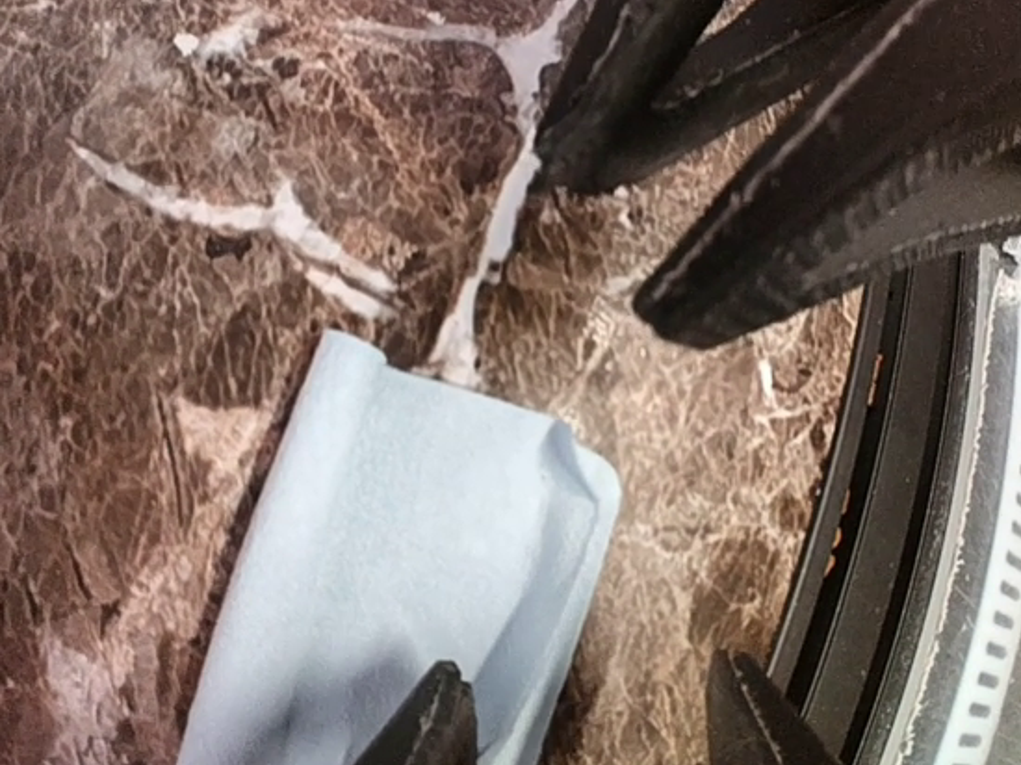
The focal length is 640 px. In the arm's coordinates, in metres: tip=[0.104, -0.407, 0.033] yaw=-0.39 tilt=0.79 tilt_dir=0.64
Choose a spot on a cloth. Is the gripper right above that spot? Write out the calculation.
Cloth: pixel (431, 522)
Spot straight below the gripper: (544, 659)
Error right in the picture ≈ -0.020 m
Error up in the picture ≈ 0.026 m
Picture right, in the arm's axes = (cos(yaw), sin(yaw)) = (cos(-0.39), sin(-0.39)) = (0.925, -0.380)
Picture up, in the arm's axes = (-sin(yaw), cos(yaw)) = (0.380, 0.925)
Move = error right × picture right + error up × picture up = -0.020 × (0.925, -0.380) + 0.026 × (0.380, 0.925) = (-0.009, 0.032) m
Target = tip + move = (0.104, -0.407) + (-0.009, 0.032) = (0.095, -0.375) m
Distance to move = √((-0.009)² + 0.032²) = 0.033 m
Lined up (within 0.02 m)? 0.033 ≥ 0.02, so no
